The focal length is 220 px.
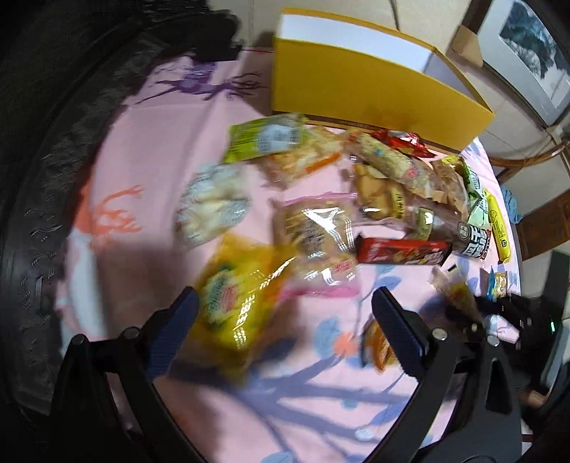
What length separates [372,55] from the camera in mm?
158

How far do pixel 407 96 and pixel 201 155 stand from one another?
0.259 metres

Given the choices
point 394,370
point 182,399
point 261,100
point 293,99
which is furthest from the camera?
point 261,100

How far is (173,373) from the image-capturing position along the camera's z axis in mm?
153

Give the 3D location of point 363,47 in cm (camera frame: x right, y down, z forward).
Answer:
(15.5, -35.2, 29.9)

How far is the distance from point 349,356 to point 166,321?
169 mm

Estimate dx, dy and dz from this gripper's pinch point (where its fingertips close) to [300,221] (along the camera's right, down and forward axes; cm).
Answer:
(1.4, -4.0, 5.8)

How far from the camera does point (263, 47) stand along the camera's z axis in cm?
36.4

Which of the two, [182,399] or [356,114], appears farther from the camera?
[356,114]

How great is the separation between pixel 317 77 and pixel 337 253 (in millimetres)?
185

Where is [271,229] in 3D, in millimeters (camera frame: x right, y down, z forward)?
(-12, 3, 213)

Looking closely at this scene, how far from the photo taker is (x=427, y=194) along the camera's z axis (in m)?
0.211

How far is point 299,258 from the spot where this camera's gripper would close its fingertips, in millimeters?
50

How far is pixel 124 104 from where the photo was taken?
0.270 m

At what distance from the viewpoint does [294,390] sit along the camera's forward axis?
0.159 meters

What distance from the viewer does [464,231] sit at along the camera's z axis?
196 millimetres

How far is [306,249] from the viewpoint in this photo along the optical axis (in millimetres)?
181

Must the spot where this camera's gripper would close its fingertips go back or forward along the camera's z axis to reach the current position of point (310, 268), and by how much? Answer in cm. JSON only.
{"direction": "forward", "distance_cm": 4.7}

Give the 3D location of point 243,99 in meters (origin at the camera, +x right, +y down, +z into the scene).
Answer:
(-0.061, -0.189, 0.280)

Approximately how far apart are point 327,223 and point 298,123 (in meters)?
0.118

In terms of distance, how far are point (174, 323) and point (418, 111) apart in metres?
0.319

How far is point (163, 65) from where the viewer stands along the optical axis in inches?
12.23

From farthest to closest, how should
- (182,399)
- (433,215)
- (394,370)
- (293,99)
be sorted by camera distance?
1. (293,99)
2. (433,215)
3. (394,370)
4. (182,399)

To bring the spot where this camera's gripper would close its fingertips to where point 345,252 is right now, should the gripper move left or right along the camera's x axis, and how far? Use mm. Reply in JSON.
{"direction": "right", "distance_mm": 55}

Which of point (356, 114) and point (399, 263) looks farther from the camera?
point (356, 114)

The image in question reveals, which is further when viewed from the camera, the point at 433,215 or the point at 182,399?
the point at 433,215

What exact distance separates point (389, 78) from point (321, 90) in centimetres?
8.0
